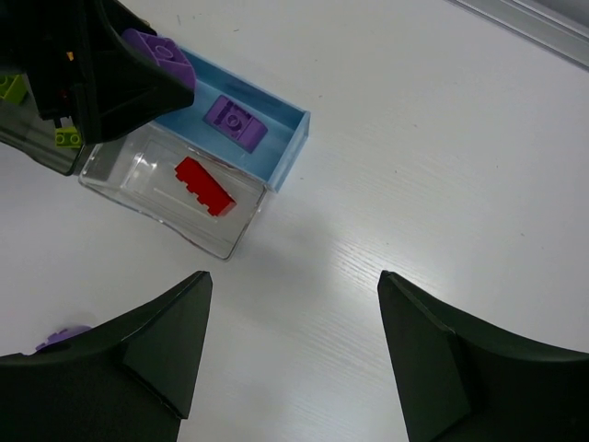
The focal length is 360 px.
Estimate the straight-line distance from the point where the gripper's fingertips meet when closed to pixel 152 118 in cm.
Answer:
18.0

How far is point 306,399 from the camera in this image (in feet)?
1.262

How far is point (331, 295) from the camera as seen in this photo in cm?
38.8

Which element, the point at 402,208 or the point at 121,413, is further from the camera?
the point at 402,208

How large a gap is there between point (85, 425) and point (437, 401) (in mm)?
77

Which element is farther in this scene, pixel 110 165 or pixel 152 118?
pixel 110 165

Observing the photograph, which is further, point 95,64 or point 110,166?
point 110,166

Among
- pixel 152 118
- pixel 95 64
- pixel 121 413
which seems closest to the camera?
pixel 121 413

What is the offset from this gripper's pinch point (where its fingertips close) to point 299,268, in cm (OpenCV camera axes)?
(0.1, 2.4, 24.0)

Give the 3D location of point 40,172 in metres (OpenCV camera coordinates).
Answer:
(-0.287, -0.058, 0.395)

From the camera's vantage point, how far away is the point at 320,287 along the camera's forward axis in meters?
0.388

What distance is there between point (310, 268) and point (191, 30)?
11.52 inches

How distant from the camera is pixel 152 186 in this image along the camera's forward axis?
1.289ft

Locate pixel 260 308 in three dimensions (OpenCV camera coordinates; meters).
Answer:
(-0.043, 0.089, 0.388)

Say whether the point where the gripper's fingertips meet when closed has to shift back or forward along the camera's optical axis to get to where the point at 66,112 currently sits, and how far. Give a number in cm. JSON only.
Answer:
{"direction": "forward", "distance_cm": 7.2}

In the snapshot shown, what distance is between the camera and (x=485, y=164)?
0.391 meters

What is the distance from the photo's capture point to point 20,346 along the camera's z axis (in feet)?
1.277

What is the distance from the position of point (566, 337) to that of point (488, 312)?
88 mm

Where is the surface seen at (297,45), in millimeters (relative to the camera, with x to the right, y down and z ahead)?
(-4, -198, 396)

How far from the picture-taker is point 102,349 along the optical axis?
0.070 meters

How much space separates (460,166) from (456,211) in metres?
0.049

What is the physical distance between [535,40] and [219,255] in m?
0.418

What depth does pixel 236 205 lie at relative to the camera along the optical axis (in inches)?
15.39

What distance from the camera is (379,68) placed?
0.395m

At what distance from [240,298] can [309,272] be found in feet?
0.260

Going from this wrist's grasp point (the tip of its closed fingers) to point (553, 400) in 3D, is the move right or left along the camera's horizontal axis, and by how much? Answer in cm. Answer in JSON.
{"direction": "right", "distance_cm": 4.0}

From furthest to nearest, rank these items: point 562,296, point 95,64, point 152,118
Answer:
point 562,296 → point 152,118 → point 95,64
